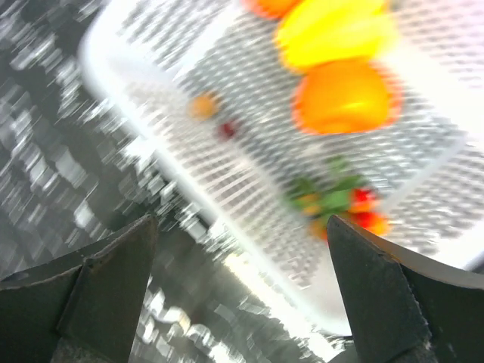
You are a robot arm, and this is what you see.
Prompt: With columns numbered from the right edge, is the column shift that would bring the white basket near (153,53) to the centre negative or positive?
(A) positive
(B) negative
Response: B

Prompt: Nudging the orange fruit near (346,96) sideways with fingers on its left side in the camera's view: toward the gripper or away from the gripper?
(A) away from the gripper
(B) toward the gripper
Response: A

